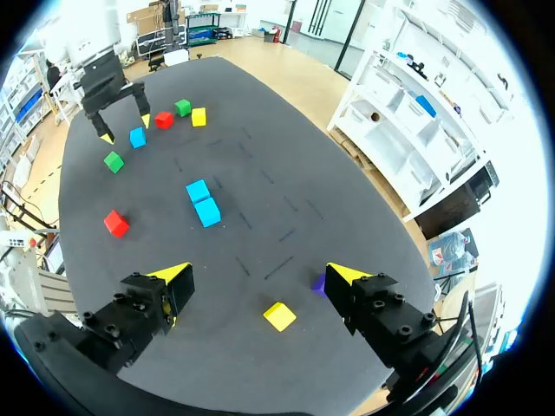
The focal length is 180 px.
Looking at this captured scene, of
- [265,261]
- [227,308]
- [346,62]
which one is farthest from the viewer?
[346,62]

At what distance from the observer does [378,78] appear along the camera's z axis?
907mm

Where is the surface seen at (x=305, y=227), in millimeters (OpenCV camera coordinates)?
(67, 43, 303)

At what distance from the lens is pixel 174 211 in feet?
0.908

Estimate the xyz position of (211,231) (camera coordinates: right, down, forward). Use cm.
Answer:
(-8.5, 4.6, 27.4)

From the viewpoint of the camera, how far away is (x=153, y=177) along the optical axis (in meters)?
0.298

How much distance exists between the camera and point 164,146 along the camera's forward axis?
1.092 feet

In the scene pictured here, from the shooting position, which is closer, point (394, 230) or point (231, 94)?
point (394, 230)

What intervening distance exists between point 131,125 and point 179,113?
142 millimetres

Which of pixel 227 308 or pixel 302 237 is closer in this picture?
pixel 227 308

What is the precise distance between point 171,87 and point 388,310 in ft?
2.182

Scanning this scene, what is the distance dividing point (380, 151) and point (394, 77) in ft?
2.203

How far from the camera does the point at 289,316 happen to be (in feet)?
0.678

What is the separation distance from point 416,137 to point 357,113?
1.738ft

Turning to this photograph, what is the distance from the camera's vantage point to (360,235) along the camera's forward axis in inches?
12.35

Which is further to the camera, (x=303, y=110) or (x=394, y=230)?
(x=303, y=110)

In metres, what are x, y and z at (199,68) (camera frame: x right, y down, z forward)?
(-0.246, -0.497, 0.516)

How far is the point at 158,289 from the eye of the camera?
6.4cm

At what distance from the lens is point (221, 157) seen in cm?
34.1

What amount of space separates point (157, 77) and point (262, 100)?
0.429 m

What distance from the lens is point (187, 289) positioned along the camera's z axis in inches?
3.82

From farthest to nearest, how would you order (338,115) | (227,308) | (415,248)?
(338,115)
(415,248)
(227,308)

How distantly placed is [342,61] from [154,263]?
143.16 inches
